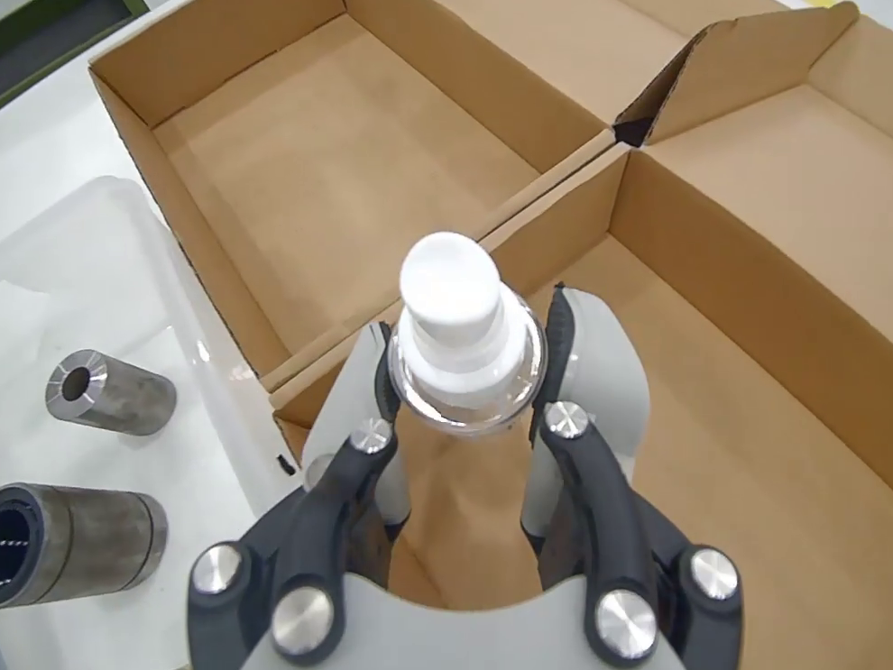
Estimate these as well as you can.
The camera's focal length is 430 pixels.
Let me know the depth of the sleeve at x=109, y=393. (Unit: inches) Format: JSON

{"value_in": 8.5}

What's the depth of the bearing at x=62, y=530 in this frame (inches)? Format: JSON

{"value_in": 6.9}

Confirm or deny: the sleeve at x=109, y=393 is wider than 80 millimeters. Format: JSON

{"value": false}

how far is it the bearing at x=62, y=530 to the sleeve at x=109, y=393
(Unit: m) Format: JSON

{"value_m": 0.069}

